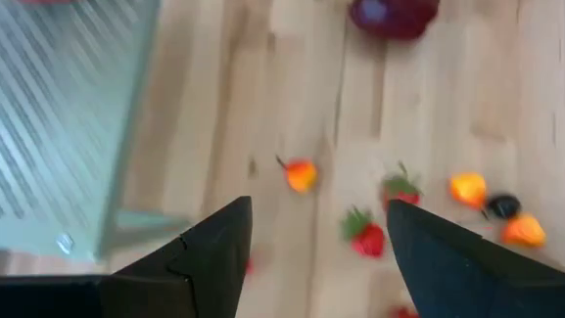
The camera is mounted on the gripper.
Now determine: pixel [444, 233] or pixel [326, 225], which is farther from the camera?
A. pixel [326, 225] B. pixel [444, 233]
A.
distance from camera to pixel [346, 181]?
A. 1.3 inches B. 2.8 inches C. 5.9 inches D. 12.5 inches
D.
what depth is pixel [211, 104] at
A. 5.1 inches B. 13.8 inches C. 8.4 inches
B.
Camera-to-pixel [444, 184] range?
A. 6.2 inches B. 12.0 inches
B.
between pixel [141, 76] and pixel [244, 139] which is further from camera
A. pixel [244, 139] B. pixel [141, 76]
A.
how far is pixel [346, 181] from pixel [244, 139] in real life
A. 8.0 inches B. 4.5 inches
B.
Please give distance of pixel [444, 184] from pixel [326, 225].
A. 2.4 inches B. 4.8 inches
B.
